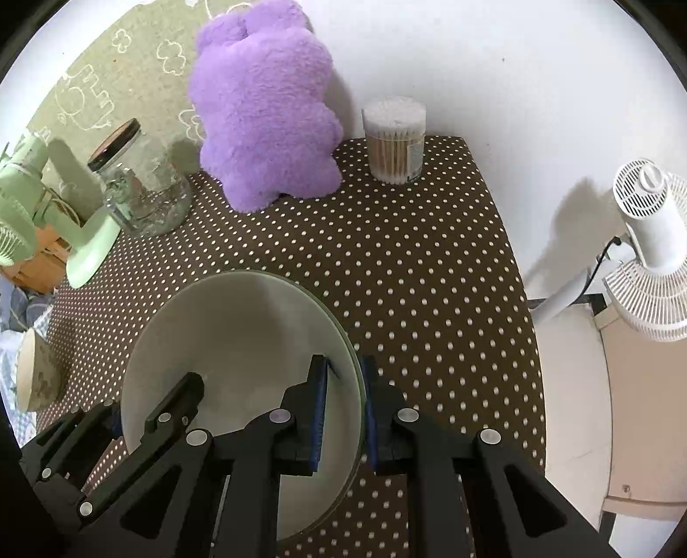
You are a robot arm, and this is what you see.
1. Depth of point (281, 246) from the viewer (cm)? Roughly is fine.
About 23 centimeters.
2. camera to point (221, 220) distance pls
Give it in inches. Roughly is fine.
About 10 inches.
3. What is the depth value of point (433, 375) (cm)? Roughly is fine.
About 16 centimeters.
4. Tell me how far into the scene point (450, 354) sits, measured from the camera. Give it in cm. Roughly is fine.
About 17 centimeters.
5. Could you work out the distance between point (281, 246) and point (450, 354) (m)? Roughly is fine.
About 0.16 meters.
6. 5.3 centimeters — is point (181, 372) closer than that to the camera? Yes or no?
No.
